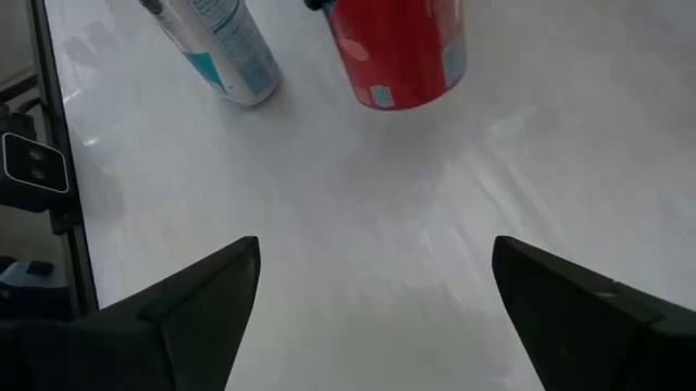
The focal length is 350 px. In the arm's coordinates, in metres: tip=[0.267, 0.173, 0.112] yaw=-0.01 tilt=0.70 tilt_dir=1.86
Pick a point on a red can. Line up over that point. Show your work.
Red can: pixel (397, 36)
Where the gripper would land: (411, 281)
Gap right in the picture ≈ 0.006 m (measured in the arm's xy plane; from this camera angle, the point appears left of the landing spot)
Gap up in the picture ≈ 0.105 m
Picture right, in the arm's axes = (cos(yaw), sin(yaw)) = (cos(-0.01), sin(-0.01)) = (1.000, -0.010)
Picture up, in the arm's axes = (-sin(yaw), cos(yaw)) = (0.010, 1.000)
Move = gap right × picture right + gap up × picture up = 0.006 × (1.000, -0.010) + 0.105 × (0.010, 1.000) = (0.007, 0.105) m
New position = tip + move = (0.267, 0.173) + (0.007, 0.105) = (0.274, 0.278) m
Length of the move = √(0.007² + 0.105²) = 0.105 m
Lined up before the move (within 0.02 m)? 0.105 ≥ 0.02, so no
